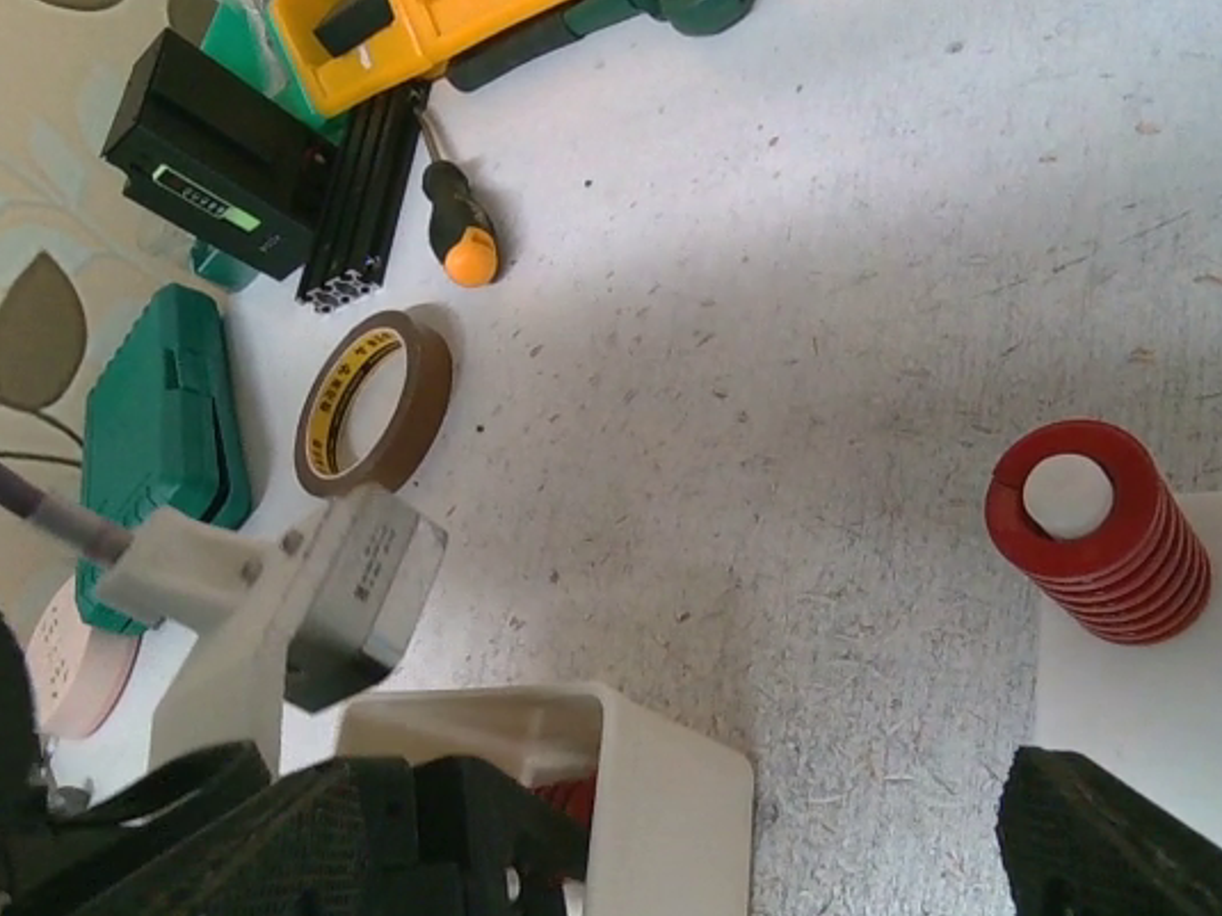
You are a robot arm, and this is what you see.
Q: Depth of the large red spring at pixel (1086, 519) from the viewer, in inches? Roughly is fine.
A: Close to 6 inches.
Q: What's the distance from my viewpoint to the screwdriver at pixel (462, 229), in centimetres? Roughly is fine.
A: It's 41 centimetres away.
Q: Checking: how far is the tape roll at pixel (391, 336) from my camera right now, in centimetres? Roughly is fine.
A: I'd estimate 44 centimetres.
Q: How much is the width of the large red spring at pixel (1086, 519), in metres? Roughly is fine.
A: About 0.03 metres across.
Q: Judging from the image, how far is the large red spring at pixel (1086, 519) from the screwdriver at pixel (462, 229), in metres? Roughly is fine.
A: ~0.33 metres
